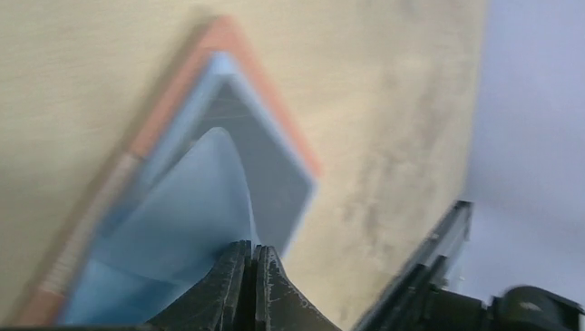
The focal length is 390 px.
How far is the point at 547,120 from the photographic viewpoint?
613 mm

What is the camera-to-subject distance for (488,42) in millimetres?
635

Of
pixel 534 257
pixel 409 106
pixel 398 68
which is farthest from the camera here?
pixel 534 257

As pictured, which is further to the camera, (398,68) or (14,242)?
(398,68)

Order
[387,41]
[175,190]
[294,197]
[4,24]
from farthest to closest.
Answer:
1. [387,41]
2. [294,197]
3. [175,190]
4. [4,24]

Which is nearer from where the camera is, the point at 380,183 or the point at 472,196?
the point at 380,183

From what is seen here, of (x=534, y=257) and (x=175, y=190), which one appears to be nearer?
(x=175, y=190)

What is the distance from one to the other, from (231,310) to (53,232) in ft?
0.18

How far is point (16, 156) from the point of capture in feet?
0.30

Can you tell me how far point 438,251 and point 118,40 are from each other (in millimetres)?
519

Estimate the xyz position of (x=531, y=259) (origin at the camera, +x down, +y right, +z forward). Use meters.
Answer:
(0.159, 0.399, 0.664)

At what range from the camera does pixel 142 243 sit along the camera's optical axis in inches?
4.77

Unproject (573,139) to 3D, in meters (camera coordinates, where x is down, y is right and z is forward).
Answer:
(-0.038, 0.417, 0.600)

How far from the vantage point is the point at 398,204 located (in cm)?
36.2

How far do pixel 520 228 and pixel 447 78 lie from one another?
0.36 metres

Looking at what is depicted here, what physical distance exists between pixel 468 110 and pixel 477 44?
9.0cm

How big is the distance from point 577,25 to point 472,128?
191 mm

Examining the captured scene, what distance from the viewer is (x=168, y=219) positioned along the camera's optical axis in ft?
0.42

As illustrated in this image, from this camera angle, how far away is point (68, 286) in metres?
0.10

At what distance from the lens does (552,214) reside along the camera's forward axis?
24.93 inches

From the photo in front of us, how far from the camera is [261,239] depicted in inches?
7.05

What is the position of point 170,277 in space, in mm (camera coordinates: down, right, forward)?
(38, -42, 130)

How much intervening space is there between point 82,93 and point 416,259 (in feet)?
1.41
